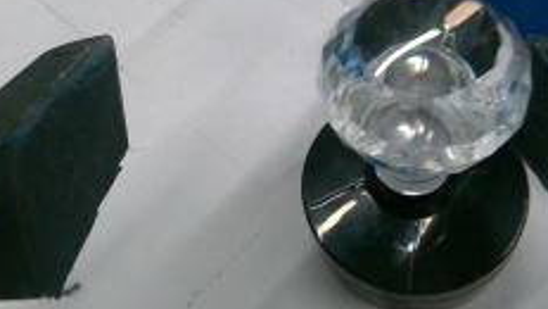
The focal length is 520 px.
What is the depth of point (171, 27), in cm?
19.4
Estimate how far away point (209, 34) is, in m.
0.188
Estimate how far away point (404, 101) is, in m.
0.081
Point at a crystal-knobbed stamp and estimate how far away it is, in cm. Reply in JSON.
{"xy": [418, 172], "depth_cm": 8.7}
